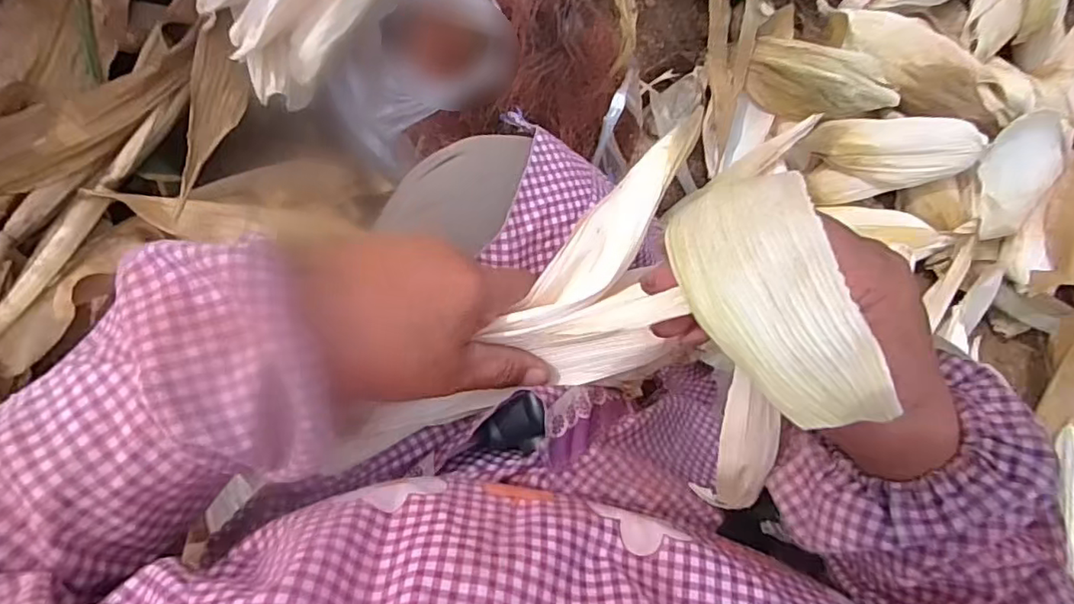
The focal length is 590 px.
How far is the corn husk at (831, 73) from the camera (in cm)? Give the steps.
Endpoints: (747, 69), (900, 101)
Physical span ≈ 20.5 cm
Apparent span = √((900 − 747)² + (101 − 69)²) = 156 px
Depth = focal length × physical span / apparent span = 590 × 20.5 / 156 = 77.5 cm
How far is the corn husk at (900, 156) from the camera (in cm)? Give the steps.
Endpoints: (790, 168), (982, 133)
Physical span ≈ 26.0 cm
Apparent span = √((982 − 790)² + (168 − 133)²) = 195 px
Depth = focal length × physical span / apparent span = 590 × 26.0 / 195 = 78.7 cm
